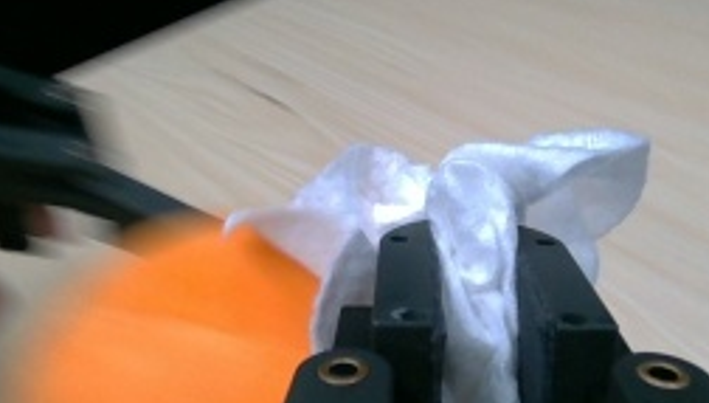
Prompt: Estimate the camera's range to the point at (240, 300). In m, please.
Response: 0.127 m

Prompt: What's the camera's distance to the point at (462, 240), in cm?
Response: 9.1 cm

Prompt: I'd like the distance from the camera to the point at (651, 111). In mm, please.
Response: 347 mm

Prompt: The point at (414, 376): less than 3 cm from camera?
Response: No

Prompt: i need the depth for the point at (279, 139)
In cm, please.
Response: 39.5 cm

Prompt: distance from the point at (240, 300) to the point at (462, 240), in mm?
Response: 55 mm

